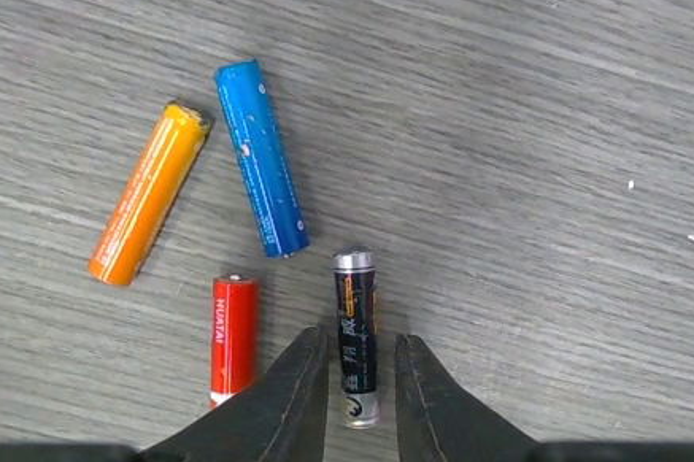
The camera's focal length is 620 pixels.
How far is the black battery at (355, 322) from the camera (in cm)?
15.3
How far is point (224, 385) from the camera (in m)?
0.142
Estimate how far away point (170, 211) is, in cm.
14.4
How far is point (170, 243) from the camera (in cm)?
14.6
